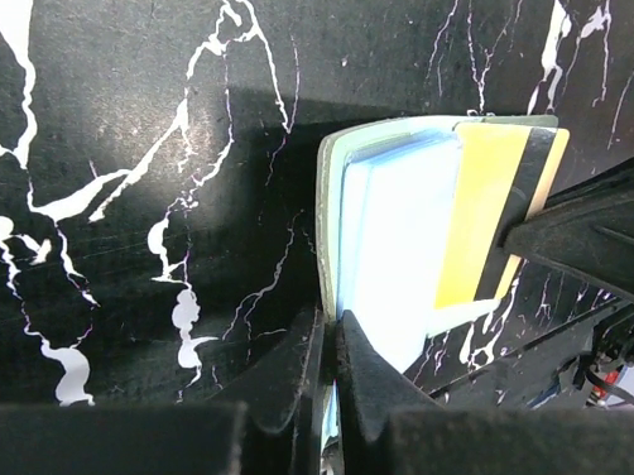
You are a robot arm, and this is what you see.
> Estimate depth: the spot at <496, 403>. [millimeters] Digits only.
334
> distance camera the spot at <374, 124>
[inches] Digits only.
5.5
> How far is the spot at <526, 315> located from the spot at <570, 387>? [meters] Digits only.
0.163
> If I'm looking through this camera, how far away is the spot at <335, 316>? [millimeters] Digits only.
135
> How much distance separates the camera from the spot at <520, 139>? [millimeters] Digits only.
193
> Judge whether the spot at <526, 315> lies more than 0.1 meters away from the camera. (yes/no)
yes
